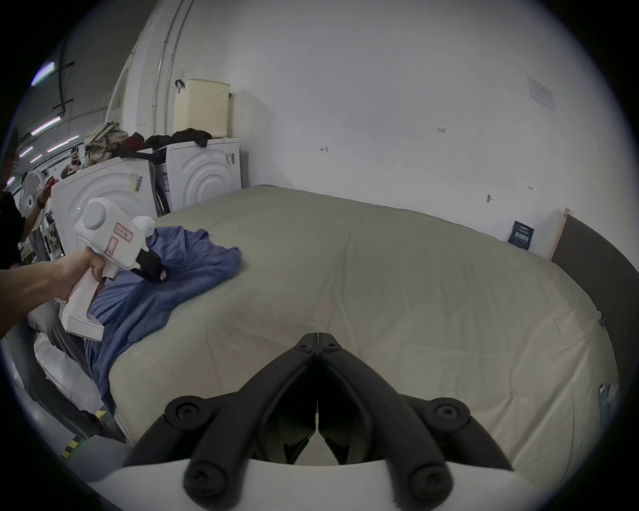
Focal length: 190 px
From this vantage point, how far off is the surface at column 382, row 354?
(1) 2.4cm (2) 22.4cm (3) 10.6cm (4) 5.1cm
(2) 22.4cm
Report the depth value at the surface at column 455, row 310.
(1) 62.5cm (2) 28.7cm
(2) 28.7cm
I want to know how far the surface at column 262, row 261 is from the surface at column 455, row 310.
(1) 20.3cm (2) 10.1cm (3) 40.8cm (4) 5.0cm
(3) 40.8cm
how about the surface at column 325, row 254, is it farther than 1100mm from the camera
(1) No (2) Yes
(1) No
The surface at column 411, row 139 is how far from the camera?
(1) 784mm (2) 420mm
(1) 784mm
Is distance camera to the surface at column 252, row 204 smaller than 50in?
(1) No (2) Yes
(2) Yes
